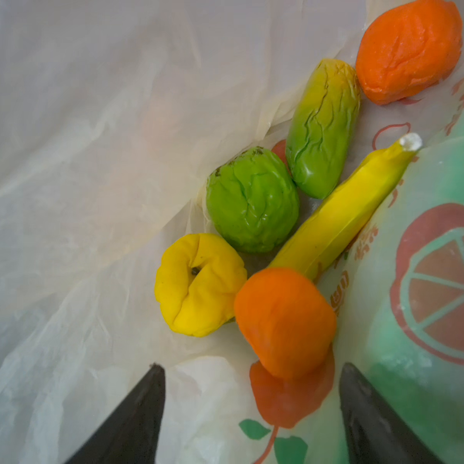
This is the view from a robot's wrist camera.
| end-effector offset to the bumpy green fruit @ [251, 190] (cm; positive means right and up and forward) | [+0.1, +3.0, +10.6] |
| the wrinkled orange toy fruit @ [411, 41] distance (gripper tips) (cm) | 21.8 |
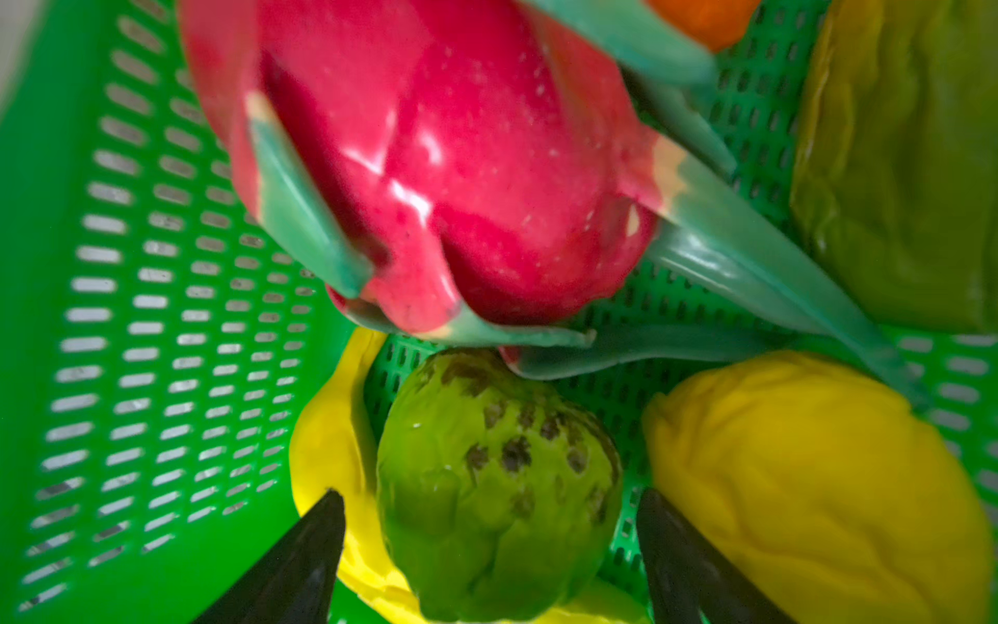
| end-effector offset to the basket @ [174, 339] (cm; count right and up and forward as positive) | [-9.7, +3.1, +3.2] |
